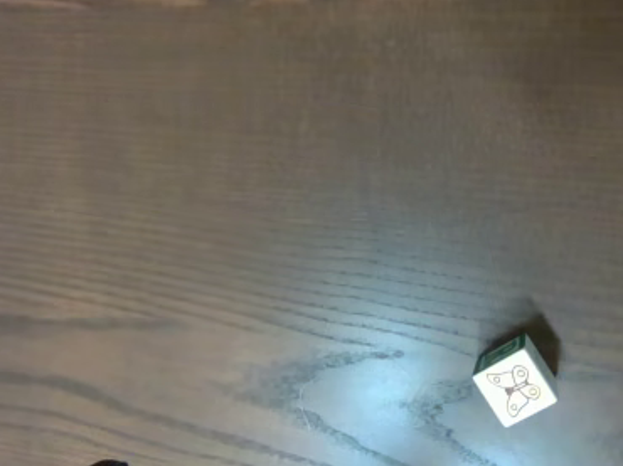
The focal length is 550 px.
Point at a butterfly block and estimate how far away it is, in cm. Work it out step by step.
Location: (514, 375)
Edge pixels: (484, 396), (546, 365)
Span in pixels = √((546 − 484)² + (396 − 365)²) = 69 px
True span ≈ 3.3 cm
Distance = focal length × true span / span in pixels = 550 × 3.3 / 69 = 26.3 cm
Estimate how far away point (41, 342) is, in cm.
36.7
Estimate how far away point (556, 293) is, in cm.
27.8
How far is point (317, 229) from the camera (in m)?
0.303
